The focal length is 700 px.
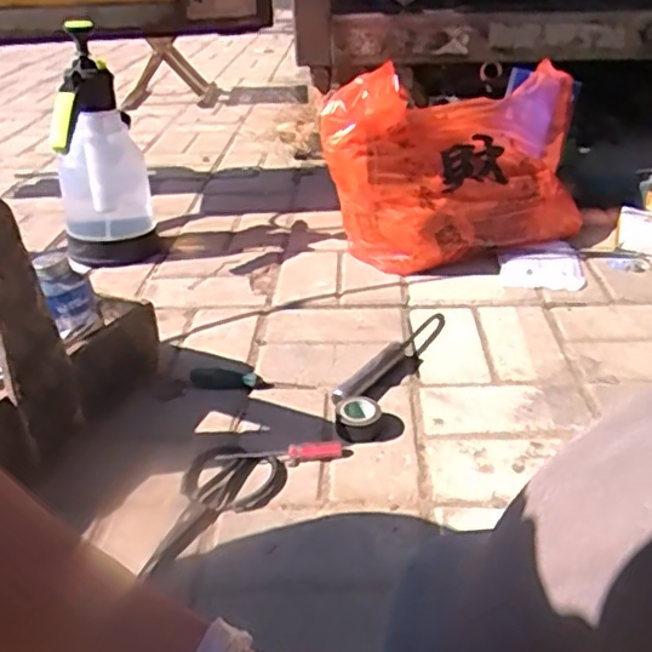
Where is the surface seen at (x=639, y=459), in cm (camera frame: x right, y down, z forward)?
(7.9, 3.4, 17.3)

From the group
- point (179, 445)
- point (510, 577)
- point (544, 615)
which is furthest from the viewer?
point (179, 445)

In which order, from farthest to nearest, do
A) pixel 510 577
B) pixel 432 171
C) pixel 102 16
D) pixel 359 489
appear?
pixel 102 16, pixel 432 171, pixel 359 489, pixel 510 577

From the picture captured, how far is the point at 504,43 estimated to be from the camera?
1536mm

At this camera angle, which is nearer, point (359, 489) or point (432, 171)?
point (359, 489)

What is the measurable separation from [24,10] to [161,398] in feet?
2.50

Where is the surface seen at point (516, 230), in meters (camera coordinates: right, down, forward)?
(0.307, -0.153, 1.117)

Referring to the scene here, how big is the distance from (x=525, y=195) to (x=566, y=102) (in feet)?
0.66

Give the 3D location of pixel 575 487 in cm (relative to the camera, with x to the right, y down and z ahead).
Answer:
(6.9, 4.5, 19.1)

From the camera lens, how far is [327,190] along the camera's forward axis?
1.45m

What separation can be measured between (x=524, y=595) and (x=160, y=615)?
16.1 centimetres

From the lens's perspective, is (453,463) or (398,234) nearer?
(453,463)

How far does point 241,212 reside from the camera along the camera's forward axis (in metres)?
1.38

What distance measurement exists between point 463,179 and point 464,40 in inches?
24.46

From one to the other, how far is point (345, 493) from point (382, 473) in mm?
44

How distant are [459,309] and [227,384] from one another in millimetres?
352

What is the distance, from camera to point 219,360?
0.89 m

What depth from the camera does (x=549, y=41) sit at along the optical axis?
1576 mm

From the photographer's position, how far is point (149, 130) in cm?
208.0

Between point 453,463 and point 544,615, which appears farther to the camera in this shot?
point 453,463

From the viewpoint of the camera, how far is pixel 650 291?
100.9 cm

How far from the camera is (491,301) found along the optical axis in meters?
1.00

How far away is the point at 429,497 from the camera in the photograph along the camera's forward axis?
0.67 meters
